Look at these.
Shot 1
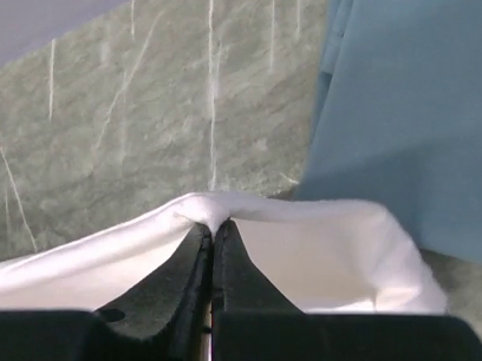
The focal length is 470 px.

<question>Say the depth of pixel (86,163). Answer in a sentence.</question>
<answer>Pixel (86,163) sits about 359 mm away.</answer>
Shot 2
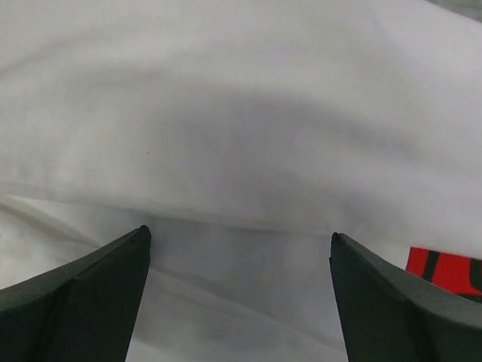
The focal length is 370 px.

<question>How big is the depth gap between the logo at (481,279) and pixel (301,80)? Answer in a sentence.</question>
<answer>I'd say 28 mm.</answer>
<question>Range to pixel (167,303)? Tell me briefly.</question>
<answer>159 mm from the camera.</answer>
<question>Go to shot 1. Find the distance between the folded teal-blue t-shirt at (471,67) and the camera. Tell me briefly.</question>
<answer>Around 227 mm.</answer>
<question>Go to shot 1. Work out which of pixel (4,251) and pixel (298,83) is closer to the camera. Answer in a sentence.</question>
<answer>I'd say pixel (298,83).</answer>
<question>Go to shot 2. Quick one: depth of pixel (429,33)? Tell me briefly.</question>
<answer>161 mm, roughly.</answer>
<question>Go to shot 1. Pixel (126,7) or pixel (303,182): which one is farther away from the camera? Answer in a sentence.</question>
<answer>It's pixel (126,7).</answer>
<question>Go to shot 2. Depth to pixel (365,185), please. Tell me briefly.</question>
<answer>Around 166 mm.</answer>
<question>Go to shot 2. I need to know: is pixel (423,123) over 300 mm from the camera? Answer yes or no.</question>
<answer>No</answer>
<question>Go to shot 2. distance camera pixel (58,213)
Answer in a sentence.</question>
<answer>I'd estimate 146 mm.</answer>
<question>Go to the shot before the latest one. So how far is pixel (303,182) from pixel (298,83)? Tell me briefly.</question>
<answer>About 65 mm, straight-line.</answer>
